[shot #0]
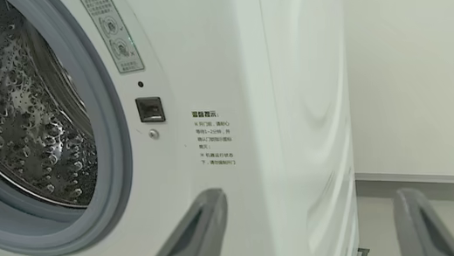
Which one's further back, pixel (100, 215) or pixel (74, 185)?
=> pixel (74, 185)
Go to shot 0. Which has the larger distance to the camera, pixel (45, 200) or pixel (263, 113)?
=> pixel (45, 200)
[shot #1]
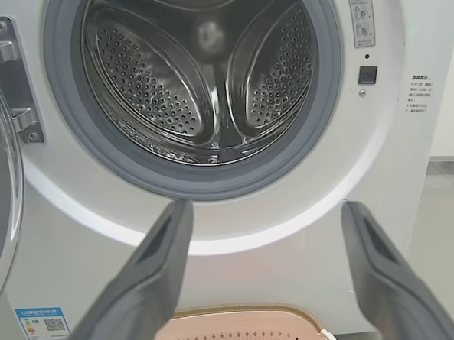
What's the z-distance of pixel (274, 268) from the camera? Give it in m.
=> 0.532
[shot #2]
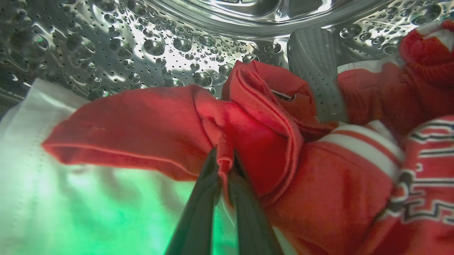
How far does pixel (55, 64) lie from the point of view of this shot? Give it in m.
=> 0.166
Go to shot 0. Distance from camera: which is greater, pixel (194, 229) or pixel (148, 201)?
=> pixel (148, 201)
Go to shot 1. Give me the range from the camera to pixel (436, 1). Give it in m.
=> 0.357
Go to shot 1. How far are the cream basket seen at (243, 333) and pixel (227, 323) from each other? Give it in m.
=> 0.032
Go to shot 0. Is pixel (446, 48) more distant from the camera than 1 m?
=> no
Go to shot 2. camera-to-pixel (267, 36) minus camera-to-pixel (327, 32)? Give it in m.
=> 0.048
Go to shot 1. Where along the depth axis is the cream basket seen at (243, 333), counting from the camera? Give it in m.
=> 0.535
